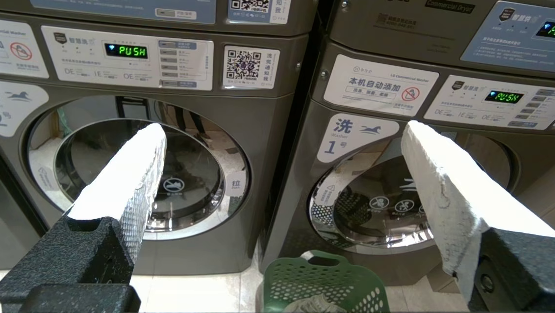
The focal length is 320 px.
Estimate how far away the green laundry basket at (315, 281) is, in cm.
102.7
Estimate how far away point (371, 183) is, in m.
0.838
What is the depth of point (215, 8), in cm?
52.1
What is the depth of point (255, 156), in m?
0.801
